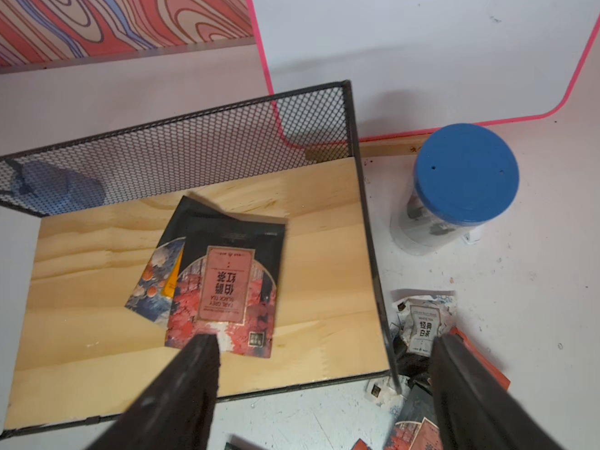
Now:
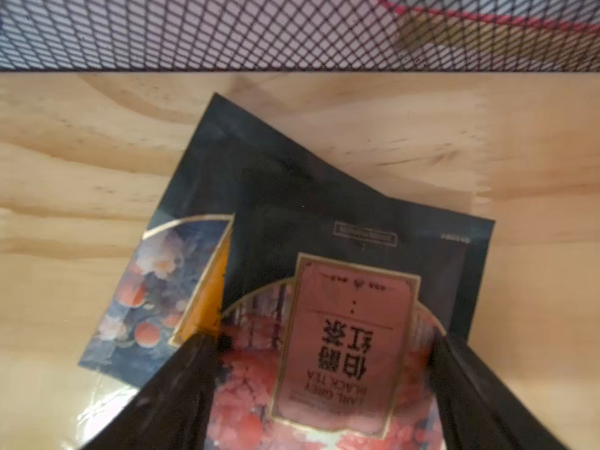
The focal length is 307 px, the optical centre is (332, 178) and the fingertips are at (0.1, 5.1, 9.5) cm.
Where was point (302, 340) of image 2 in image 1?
[209, 282]
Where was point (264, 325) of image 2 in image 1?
[194, 278]
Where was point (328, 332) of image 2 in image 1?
[219, 277]
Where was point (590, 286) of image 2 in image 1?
[337, 248]
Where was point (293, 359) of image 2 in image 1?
[205, 291]
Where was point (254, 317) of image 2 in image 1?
[190, 275]
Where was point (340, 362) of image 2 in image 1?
[223, 288]
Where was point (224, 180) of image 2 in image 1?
[184, 224]
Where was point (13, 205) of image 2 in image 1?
[112, 249]
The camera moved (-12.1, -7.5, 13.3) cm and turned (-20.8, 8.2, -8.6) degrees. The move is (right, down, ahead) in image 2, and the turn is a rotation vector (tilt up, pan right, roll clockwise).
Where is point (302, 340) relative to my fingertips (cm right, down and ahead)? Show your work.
Same point in image 1: (209, 282)
Lens distortion: small
With the camera's turn undone = (209, 282) rotated by (20.8, -8.2, 8.6) degrees = (155, 147)
Parallax in y = 147 − 340 = -193 px
Pixels from centre = 147 − 178 = -31 px
Depth = (focal length × move down − pixels from centre × move ahead) / parallax = (307 × (-7.5) − (-31) × 13.3) / (-193) = (-2302.5 − (-412.3)) / (-193) = -1890.2 / (-193) = 9.8 cm
Right of the camera ≈ -0.9 cm
Down from the camera ≈ 4.8 cm
Offset = (right, down, depth) − fingertips = (-0.9, 4.8, 9.8) − (0.1, 5.1, 9.5) = (-1.0, -0.3, 0.3) cm
Between the fingers? yes
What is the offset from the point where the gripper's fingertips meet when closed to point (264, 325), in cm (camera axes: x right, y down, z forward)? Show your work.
Same point in image 1: (194, 278)
Lens distortion: small
With the camera's turn undone = (194, 278) rotated by (20.8, -8.2, 8.6) degrees = (138, 141)
Parallax in y = 141 − 325 = -184 px
Pixels from centre = 141 − 178 = -37 px
Depth = (focal length × move down − pixels from centre × move ahead) / parallax = (307 × (-7.5) − (-37) × 13.3) / (-184) = (-2302.5 − (-492.1)) / (-184) = -1810.4 / (-184) = 9.8 cm
Right of the camera ≈ -2.2 cm
Down from the camera ≈ 4.4 cm
Offset = (right, down, depth) − fingertips = (-2.2, 4.4, 9.8) − (0.1, 5.1, 9.5) = (-2.3, -0.7, 0.3) cm
Between the fingers? maybe
